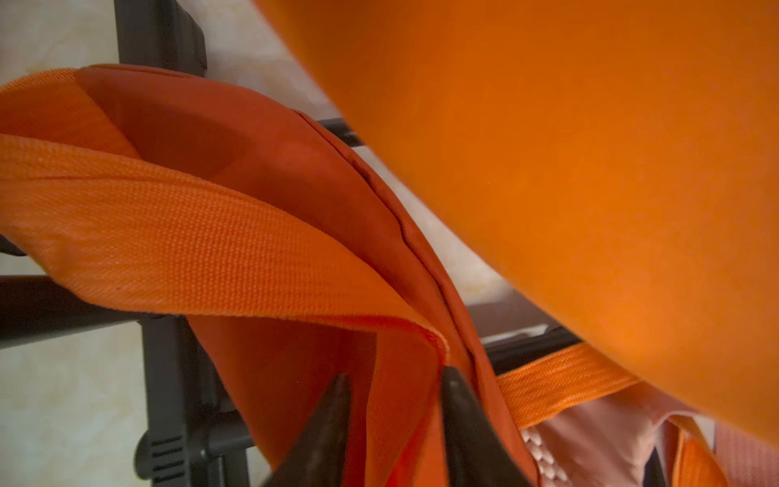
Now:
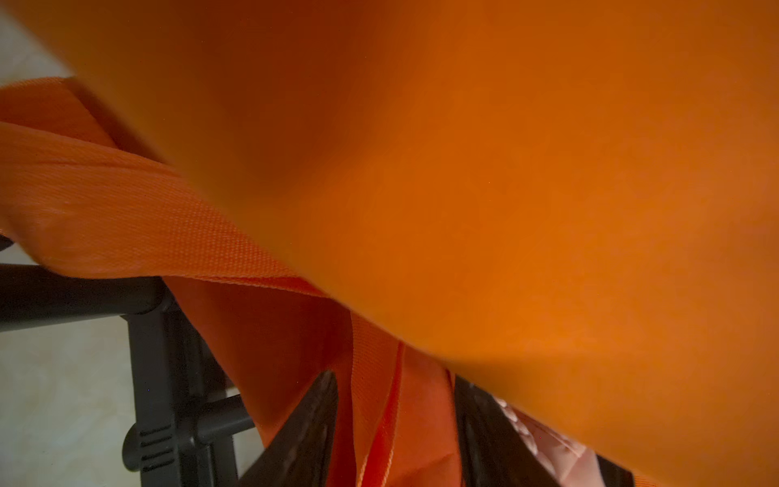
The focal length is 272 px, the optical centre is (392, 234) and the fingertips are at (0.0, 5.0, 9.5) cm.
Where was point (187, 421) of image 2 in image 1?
[198, 431]
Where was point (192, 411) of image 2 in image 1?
[204, 422]
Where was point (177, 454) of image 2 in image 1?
[188, 467]
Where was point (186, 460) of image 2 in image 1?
[196, 473]
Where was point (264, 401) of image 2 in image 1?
[274, 434]
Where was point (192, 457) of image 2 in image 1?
[203, 470]
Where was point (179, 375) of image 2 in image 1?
[192, 381]
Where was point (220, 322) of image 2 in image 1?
[228, 343]
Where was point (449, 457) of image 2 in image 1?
out of view
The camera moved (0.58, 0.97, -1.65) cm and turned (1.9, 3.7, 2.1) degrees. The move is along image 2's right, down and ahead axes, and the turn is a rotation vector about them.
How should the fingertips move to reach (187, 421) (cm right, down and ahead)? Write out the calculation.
In image 1: (198, 431)
Lens distortion: small
Without the rotation = (198, 431) rotated by (-1.9, -3.7, -2.1) degrees = (173, 464)
Parallax in y = 464 - 421 = 43 px
Pixels from centre = 464 - 234 = 230 px
Depth = (focal length * move down - pixels from centre * move ahead) / parallax = (272 * 0.97 - 230 * (-1.65)) / 43 = (263.84 - (-379.5)) / 43 = 643.34 / 43 = 15.0 cm
Right of the camera ~ -11.3 cm
Down from the camera ~ 9.7 cm
Offset = (right, down, depth) - fingertips = (-11.3, 9.7, 15.0) - (0.0, 5.0, 9.5) = (-11.3, 4.7, 5.5) cm
Would closing now pinch that exact spot? no
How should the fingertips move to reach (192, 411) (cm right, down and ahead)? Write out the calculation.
In image 1: (204, 422)
Lens distortion: small
Without the rotation = (204, 422) rotated by (-1.9, -3.7, -2.1) degrees = (179, 453)
Parallax in y = 453 - 411 = 42 px
Pixels from centre = 453 - 234 = 219 px
Depth = (focal length * move down - pixels from centre * move ahead) / parallax = (272 * 0.97 - 219 * (-1.65)) / 42 = (263.84 - (-361.35)) / 42 = 625.19 / 42 = 14.9 cm
Right of the camera ~ -10.9 cm
Down from the camera ~ 9.1 cm
Offset = (right, down, depth) - fingertips = (-10.9, 9.1, 14.9) - (0.0, 5.0, 9.5) = (-10.9, 4.1, 5.4) cm
Would closing now pinch that exact spot? no
